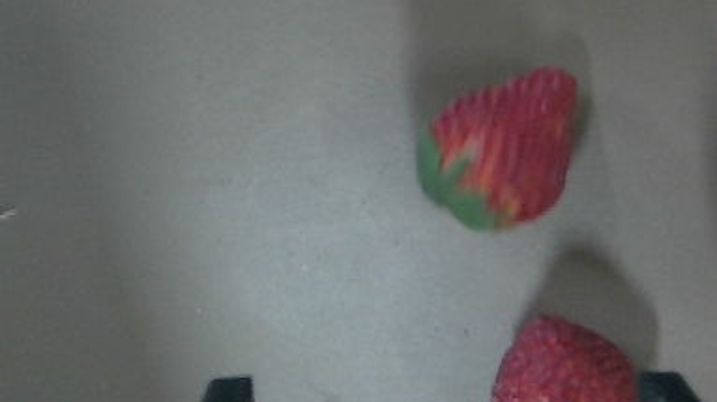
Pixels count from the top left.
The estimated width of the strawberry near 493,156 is 3.6 cm.
